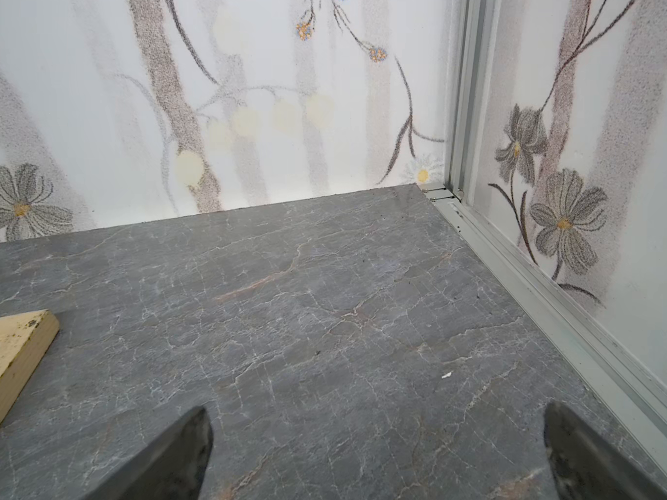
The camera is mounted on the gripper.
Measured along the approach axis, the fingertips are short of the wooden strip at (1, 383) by 10.2 centimetres.
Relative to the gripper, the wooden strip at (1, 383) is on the left.
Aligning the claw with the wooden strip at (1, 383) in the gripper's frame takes 25.6 centimetres to the left and 10.0 centimetres down.
